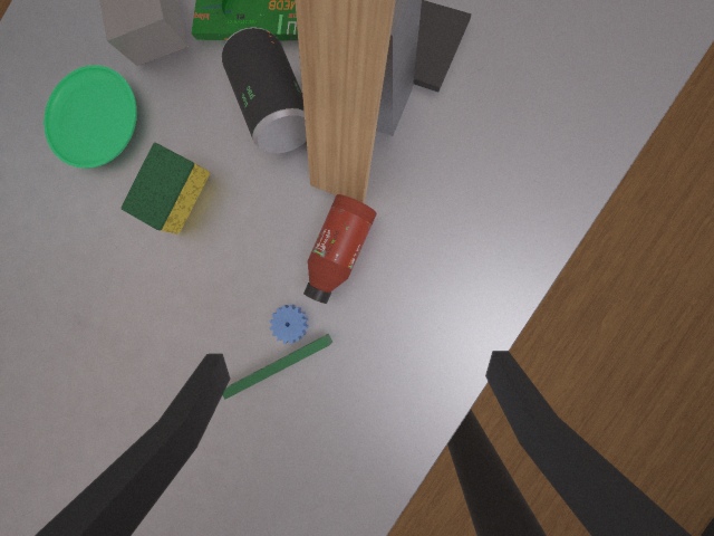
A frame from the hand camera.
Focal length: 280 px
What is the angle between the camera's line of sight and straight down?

~8°

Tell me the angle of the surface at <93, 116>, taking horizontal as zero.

~0°

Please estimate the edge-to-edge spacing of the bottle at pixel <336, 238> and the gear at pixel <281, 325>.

~0.025 m

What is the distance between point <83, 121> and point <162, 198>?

~0.208 m

